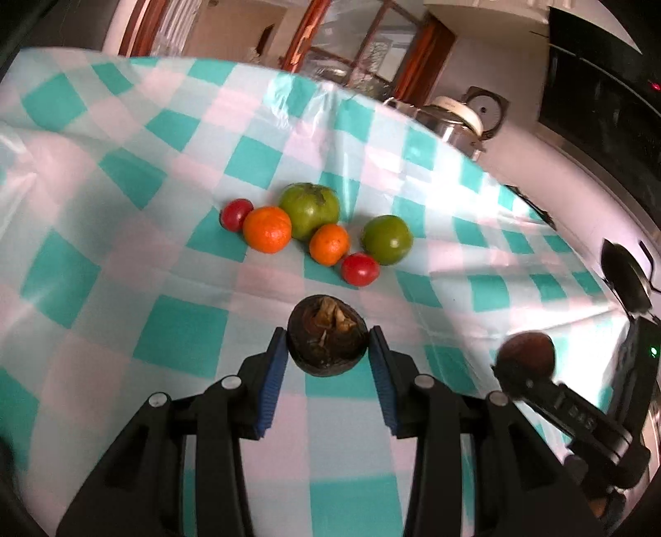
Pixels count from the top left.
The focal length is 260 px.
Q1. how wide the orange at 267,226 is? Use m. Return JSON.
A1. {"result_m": 0.044}

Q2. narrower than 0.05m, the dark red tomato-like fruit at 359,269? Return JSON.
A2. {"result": true}

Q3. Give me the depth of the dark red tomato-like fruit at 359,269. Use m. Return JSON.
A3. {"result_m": 0.237}

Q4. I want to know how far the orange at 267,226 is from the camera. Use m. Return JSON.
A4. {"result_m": 0.215}

